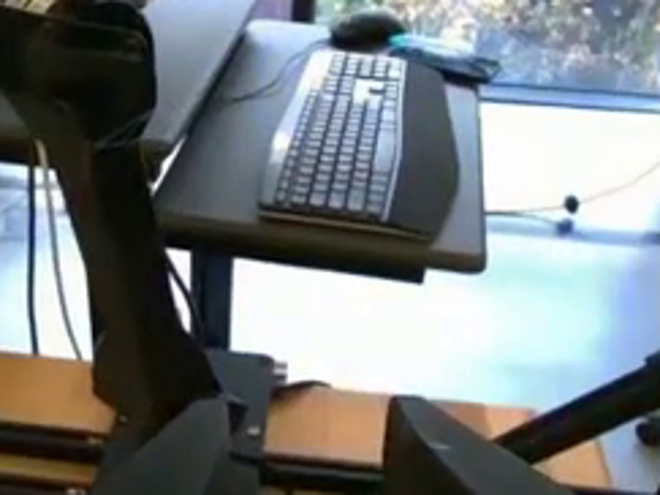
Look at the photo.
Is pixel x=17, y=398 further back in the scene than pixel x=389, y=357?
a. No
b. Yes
a.
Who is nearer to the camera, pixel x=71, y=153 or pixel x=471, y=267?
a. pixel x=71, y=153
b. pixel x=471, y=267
a.
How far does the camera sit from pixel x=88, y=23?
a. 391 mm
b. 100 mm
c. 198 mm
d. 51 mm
a.
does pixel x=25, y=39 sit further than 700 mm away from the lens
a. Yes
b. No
b.
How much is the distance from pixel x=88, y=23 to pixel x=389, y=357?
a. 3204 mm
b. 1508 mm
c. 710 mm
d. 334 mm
b.
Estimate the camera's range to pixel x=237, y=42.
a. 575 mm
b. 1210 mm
b.
